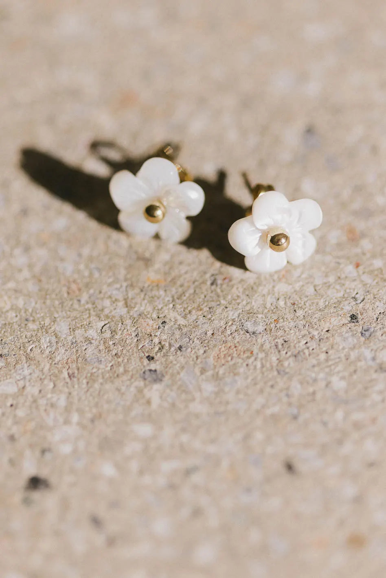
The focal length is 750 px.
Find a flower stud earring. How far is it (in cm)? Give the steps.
Location: (275, 230)
Opposite edges: (240, 252), (318, 204)
Span in pixels = sqrt((318 - 240)^2 + (252 - 204)^2) = 92 px
Physical span: about 1.1 cm
Distance = focal length * physical span / span in pixels = 750 * 1.1 / 92 = 9.0 cm
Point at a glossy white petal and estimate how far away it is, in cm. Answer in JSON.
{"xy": [127, 190], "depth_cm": 9.2}
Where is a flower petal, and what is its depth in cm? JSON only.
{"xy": [158, 173], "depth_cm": 9.0}
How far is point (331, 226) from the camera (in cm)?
9.6
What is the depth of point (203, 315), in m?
0.09
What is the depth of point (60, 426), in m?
0.09
